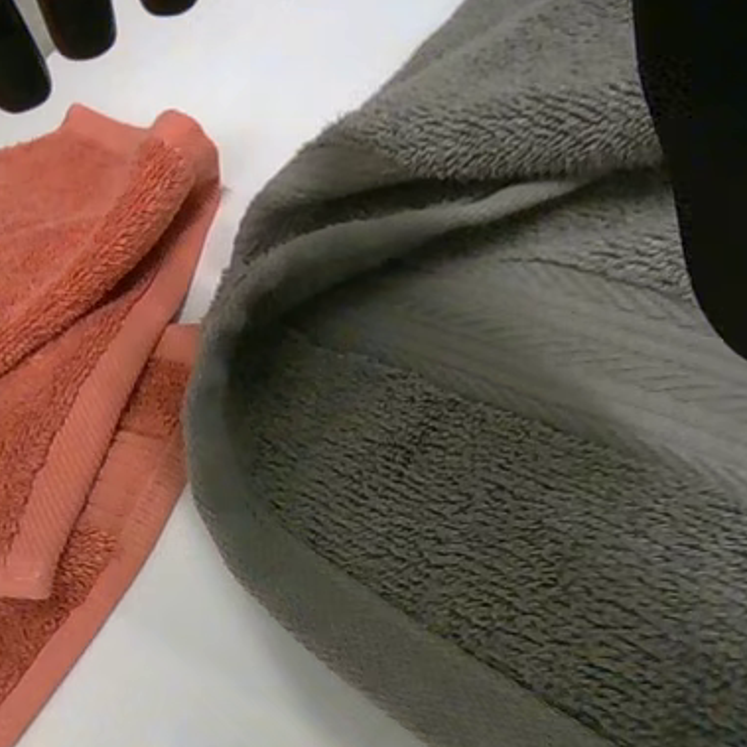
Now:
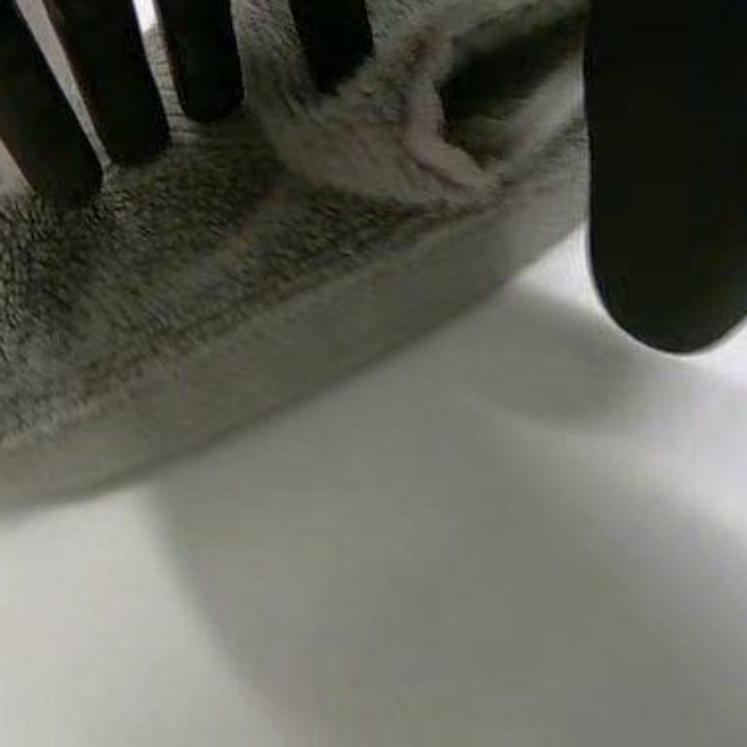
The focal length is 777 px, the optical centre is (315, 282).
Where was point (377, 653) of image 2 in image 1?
[609, 375]
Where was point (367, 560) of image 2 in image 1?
[590, 324]
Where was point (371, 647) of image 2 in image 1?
[604, 372]
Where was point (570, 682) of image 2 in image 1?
out of view
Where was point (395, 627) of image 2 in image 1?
[619, 359]
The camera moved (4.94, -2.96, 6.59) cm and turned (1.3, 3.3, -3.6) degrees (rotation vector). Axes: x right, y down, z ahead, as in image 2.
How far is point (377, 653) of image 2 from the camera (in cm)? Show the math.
In image 1: (609, 375)
Lens distortion: small
Corrected for the turn = (609, 375) rotated by (-1.3, -3.3, 3.6) degrees = (553, 408)
Disparity in y = 408 - 653 = -245 px
Pixels from centre = 408 - 282 = 126 px
Depth = (focal length · move down - pixels from centre · move ahead) / disparity = (777 · (-2.96) - 126 · 6.59) / (-245) = (-2299.92 - 830.34) / (-245) = -3130.26 / (-245) = 12.8 cm
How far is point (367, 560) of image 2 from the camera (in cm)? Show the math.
In image 1: (590, 324)
Lens distortion: small
Corrected for the turn = (590, 324) rotated by (-1.3, -3.3, 3.6) degrees = (537, 356)
Disparity in y = 356 - 560 = -204 px
Pixels from centre = 356 - 282 = 74 px
Depth = (focal length · move down - pixels from centre · move ahead) / disparity = (777 · (-2.96) - 74 · 6.59) / (-204) = (-2299.92 - 487.66) / (-204) = -2787.58 / (-204) = 13.7 cm
